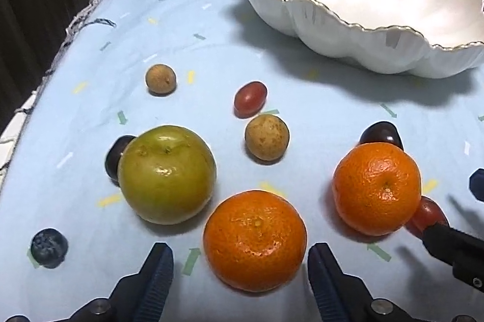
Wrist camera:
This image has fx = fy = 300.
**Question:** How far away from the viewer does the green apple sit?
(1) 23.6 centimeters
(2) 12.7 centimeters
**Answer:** 2

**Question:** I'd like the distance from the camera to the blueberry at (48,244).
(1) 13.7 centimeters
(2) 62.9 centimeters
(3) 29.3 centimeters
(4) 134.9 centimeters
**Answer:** 1

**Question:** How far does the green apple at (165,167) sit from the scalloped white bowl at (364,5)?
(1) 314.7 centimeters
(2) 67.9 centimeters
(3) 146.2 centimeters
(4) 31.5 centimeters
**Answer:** 4

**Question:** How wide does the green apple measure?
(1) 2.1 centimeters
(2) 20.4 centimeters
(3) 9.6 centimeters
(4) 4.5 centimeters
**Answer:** 4

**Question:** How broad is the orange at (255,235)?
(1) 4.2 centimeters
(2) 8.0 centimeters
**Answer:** 1

